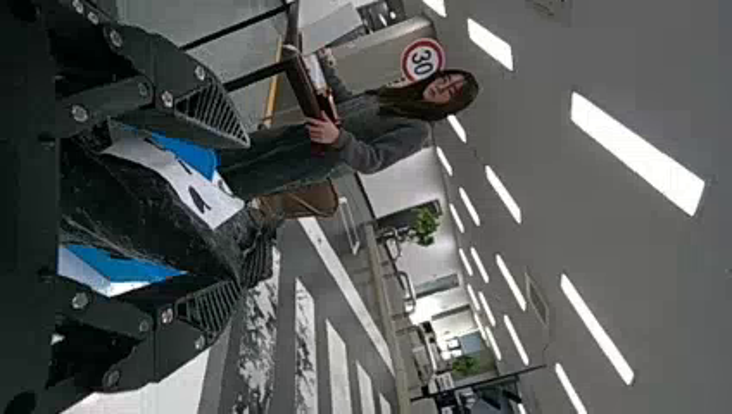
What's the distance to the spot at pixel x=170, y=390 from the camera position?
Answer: The depth is 19.7 inches.
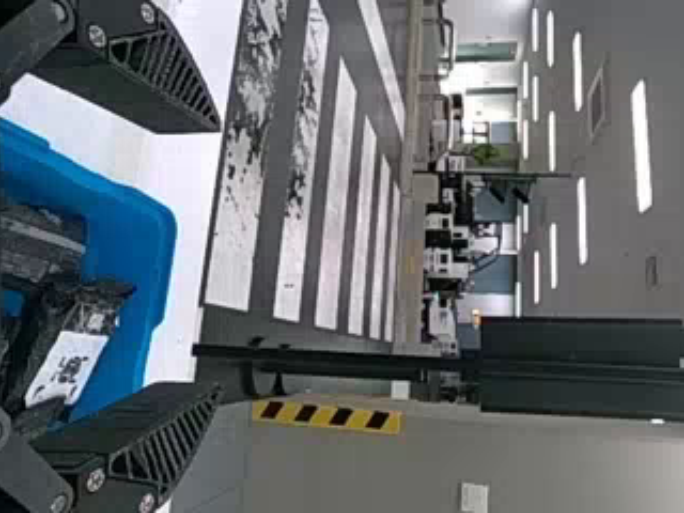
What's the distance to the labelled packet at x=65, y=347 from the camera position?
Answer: The depth is 16.3 inches.
